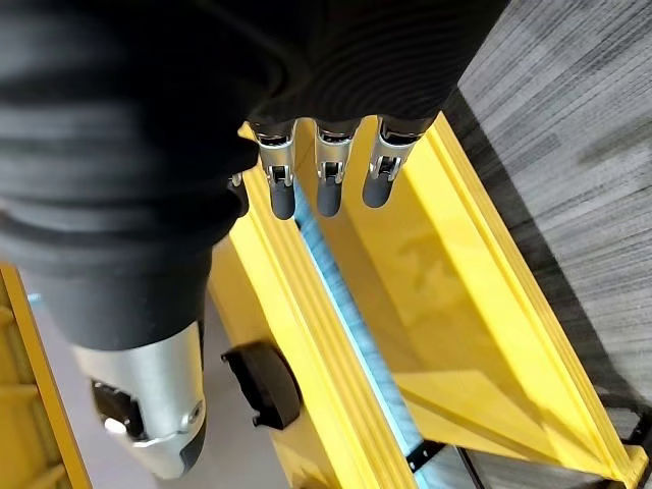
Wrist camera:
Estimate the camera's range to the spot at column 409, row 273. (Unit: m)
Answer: 0.649
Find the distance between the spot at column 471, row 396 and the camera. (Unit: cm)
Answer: 63.1
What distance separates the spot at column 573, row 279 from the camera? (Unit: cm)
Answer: 59.0
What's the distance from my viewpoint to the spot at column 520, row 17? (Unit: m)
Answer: 0.500
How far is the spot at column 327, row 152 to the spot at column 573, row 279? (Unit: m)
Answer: 0.653
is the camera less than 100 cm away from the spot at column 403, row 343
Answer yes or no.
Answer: Yes
